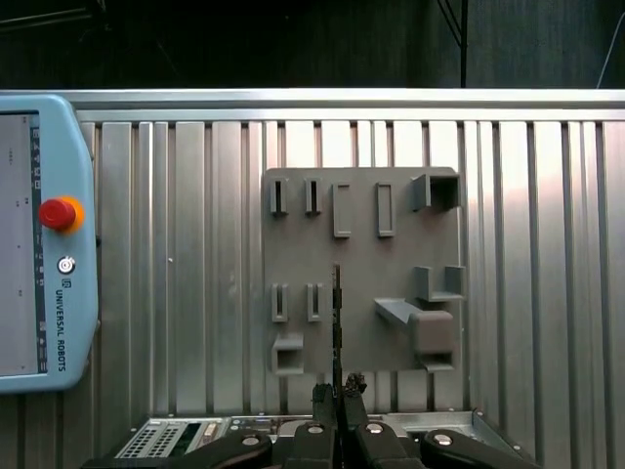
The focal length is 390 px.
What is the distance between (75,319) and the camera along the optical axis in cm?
37.7

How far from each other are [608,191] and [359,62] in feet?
3.250

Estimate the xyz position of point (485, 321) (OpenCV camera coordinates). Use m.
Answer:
(0.190, 0.090, 0.420)

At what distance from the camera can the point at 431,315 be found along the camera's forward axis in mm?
276

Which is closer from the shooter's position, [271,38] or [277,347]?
[277,347]

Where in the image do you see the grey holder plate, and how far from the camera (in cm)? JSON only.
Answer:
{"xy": [361, 265], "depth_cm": 41.2}

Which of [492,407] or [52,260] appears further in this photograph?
[492,407]

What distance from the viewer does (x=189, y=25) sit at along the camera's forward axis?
1.248 m

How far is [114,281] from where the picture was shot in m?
0.412

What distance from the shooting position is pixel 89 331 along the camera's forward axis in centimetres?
37.9

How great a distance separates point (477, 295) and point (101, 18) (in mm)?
1290

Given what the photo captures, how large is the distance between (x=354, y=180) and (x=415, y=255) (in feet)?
0.341

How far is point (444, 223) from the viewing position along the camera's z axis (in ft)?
1.367

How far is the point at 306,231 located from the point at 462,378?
0.233 meters

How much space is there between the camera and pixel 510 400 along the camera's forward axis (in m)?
0.418

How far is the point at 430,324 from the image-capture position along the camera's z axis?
0.900ft

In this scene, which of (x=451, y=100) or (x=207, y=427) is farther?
(x=451, y=100)

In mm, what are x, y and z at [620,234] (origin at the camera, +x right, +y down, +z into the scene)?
(346, -5, 428)
